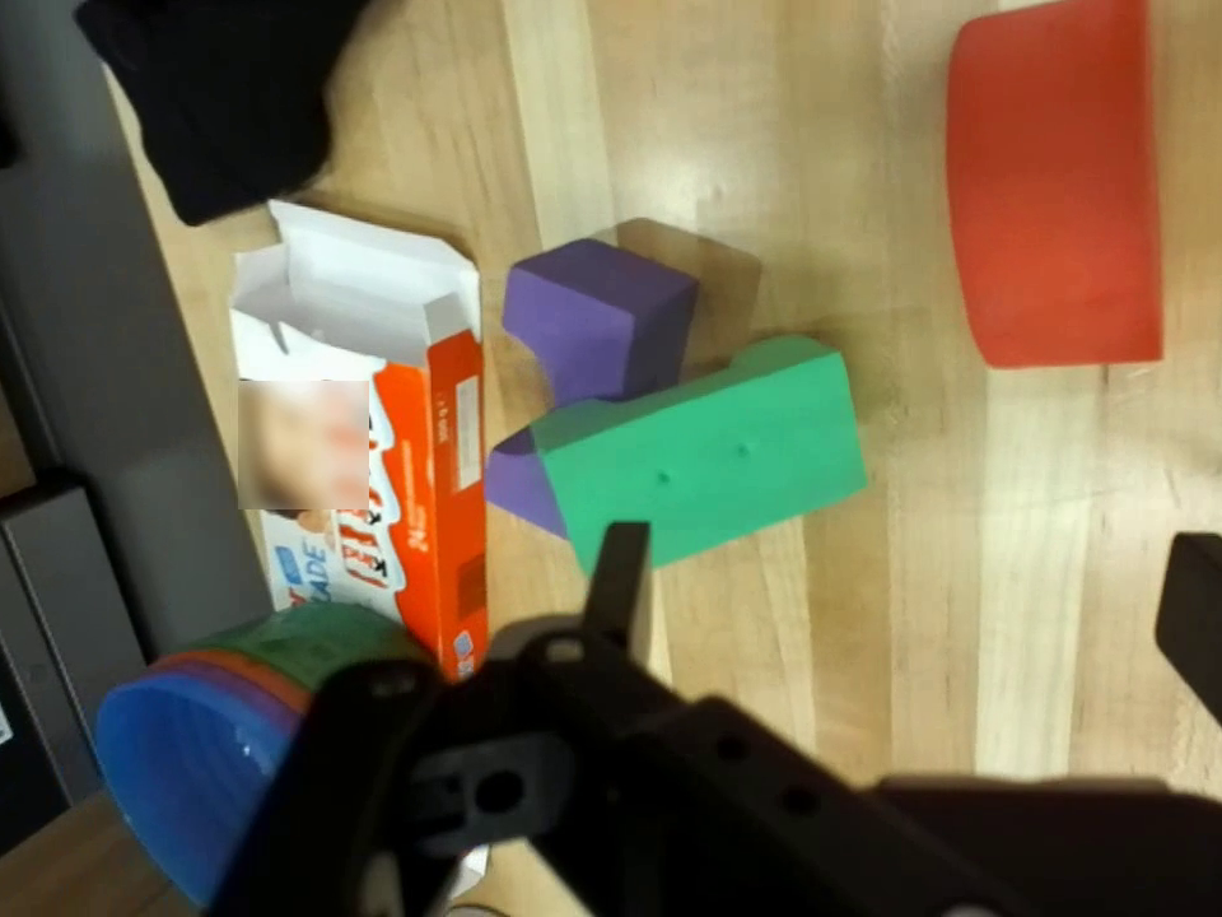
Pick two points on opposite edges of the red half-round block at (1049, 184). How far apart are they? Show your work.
Actual span ≈ 3.8 cm
Edge pixels: (947, 190), (1156, 179)
Span in the image = sqrt((1156 - 947)^2 + (190 - 179)^2) = 209 px
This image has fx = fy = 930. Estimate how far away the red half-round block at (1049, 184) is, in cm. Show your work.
Distance = focal length * actual span / span in the image = 930 * 3.8 / 209 = 16.9 cm
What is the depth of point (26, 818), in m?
2.209
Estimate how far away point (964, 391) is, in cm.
24.2
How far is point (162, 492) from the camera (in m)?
2.170
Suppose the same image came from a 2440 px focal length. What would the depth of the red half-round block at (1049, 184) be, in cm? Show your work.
Distance = focal length * actual span / span in the image = 2440 * 3.8 / 209 = 44.4 cm
